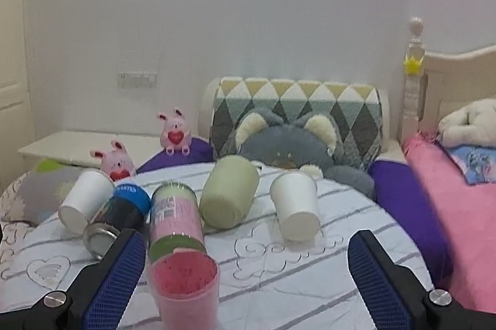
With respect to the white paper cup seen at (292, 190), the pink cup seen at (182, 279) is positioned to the left in the frame.
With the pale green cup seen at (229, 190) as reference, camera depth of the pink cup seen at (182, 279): closer.
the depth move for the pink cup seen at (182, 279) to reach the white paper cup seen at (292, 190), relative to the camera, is farther
